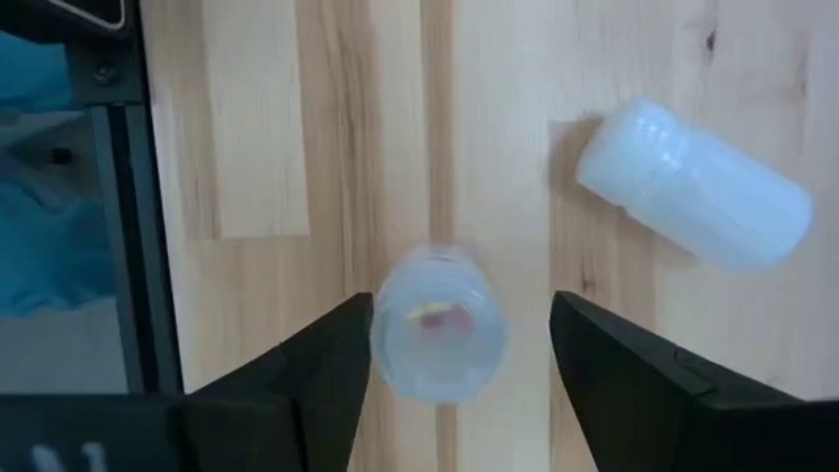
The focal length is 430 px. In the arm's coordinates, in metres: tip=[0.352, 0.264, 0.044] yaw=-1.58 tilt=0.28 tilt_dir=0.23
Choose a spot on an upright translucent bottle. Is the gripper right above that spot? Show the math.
Upright translucent bottle: at (439, 340)
Spot straight below the gripper: (464, 310)
Gap right in the picture ~ -0.006 m
Gap up in the picture ~ -0.004 m
Picture right, in the arm's axes = (cos(yaw), sin(yaw)) = (cos(-1.58), sin(-1.58)) = (-0.009, -1.000)
Picture up, in the arm's axes = (-sin(yaw), cos(yaw)) = (1.000, -0.009)
Move = gap right * picture right + gap up * picture up = -0.006 * (-0.009, -1.000) + (-0.004) * (1.000, -0.009) = (-0.004, 0.006) m
Goal = tip + move = (0.352, 0.264) + (-0.004, 0.006) = (0.348, 0.270) m
Length of the move = sqrt((-0.004)**2 + 0.006**2) = 0.007 m
Lined up (within 0.02 m)? 0.007 < 0.02, so yes
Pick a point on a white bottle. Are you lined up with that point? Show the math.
White bottle: at (695, 185)
Spot straight below the gripper: (464, 310)
Gap right in the picture ~ 0.068 m
Gap up in the picture ~ 0.034 m
Picture right, in the arm's axes = (cos(yaw), sin(yaw)) = (cos(-1.58), sin(-1.58)) = (-0.009, -1.000)
Picture up, in the arm's axes = (-sin(yaw), cos(yaw)) = (1.000, -0.009)
Move = gap right * picture right + gap up * picture up = 0.068 * (-0.009, -1.000) + 0.034 * (1.000, -0.009) = (0.033, -0.068) m
Goal = tip + move = (0.352, 0.264) + (0.033, -0.068) = (0.385, 0.196) m
Length of the move = sqrt(0.033**2 + (-0.068)**2) = 0.076 m
Lined up (within 0.02 m)? 0.076 >= 0.02, so no
